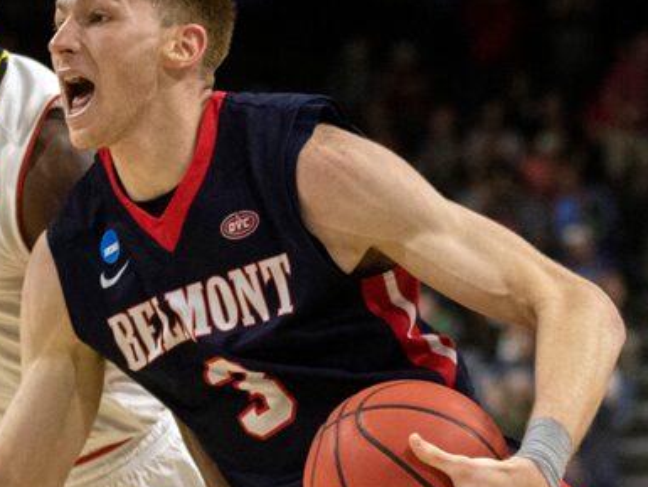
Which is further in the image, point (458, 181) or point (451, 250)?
point (458, 181)

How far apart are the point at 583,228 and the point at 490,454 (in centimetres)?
1339

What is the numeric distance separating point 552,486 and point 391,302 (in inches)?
22.0

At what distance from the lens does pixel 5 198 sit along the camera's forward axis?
4601 mm

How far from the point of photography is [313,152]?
4.03 meters

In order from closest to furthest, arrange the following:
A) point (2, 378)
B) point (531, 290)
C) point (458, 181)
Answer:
point (531, 290)
point (2, 378)
point (458, 181)

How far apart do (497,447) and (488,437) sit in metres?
0.02

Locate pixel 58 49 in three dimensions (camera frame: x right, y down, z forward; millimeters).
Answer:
(-520, -379, 4188)

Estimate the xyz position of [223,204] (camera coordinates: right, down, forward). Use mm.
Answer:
(-192, -74, 4095)

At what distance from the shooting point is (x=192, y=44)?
14.0 feet

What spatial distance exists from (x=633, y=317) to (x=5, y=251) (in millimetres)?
13800

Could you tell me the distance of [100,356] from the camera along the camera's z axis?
4.33 m

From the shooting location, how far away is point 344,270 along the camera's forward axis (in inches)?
157

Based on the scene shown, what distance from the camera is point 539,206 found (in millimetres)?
17333

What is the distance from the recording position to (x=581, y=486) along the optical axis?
14924 mm

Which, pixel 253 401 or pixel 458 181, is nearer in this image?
pixel 253 401

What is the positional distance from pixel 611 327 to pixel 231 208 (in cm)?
76

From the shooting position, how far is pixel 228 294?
407cm

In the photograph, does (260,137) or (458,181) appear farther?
(458,181)

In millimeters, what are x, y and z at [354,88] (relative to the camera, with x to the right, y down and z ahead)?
(273, -1401, 19511)

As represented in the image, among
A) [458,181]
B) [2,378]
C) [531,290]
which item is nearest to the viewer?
[531,290]

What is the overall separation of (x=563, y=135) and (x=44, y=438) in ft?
47.8

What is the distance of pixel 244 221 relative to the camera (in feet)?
13.3
